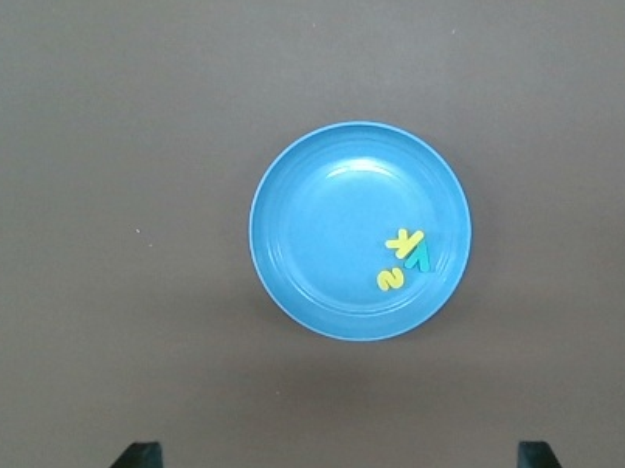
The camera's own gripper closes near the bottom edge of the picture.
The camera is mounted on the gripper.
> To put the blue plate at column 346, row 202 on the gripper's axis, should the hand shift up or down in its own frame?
Shift up.
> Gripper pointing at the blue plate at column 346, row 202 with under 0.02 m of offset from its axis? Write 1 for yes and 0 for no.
0
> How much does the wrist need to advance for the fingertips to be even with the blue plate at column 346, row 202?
About 39.2 cm along the axis.
